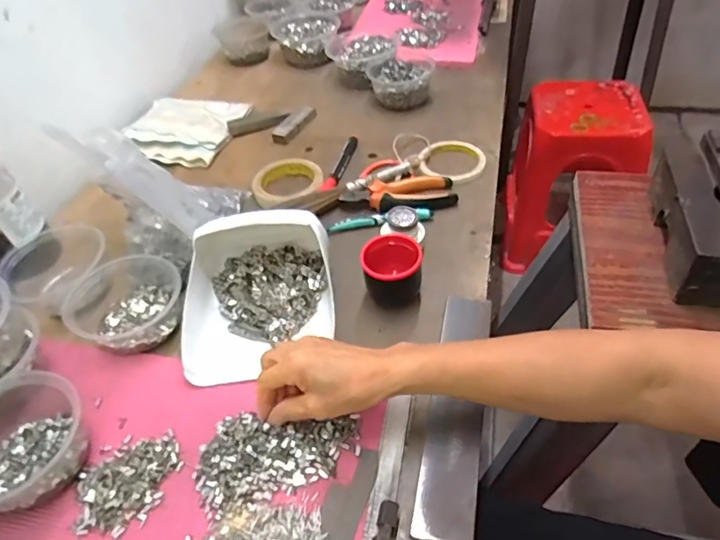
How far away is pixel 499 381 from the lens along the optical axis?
1.297ft

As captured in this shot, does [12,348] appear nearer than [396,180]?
Yes

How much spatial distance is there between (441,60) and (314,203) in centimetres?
45.3

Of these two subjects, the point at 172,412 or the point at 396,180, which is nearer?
the point at 172,412

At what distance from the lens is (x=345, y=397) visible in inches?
15.93

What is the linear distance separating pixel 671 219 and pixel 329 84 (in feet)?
2.02

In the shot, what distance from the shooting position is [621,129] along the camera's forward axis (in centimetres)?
119.2

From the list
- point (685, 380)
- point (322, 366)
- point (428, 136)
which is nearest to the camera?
point (685, 380)

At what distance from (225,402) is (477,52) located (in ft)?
2.63

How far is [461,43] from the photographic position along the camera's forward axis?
3.159 feet

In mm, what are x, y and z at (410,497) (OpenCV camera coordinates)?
(43, 191, 419)

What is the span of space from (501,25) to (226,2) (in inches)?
24.03

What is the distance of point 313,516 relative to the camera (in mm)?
405

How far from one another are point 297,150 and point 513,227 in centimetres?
83.8

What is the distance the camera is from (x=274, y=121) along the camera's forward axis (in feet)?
2.78

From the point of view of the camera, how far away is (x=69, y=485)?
1.465ft

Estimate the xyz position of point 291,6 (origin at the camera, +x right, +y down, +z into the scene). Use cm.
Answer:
(-14.5, -56.4, 109.0)

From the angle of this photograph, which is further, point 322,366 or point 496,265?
point 496,265

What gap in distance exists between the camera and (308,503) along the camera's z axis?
16.27 inches

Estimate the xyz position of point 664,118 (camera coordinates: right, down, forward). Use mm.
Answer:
(1167, -580, 1851)

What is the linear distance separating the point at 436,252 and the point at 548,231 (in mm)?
847

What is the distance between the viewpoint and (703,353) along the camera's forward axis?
0.34m

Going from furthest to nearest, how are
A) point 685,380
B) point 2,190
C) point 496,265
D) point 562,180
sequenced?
point 562,180
point 496,265
point 2,190
point 685,380
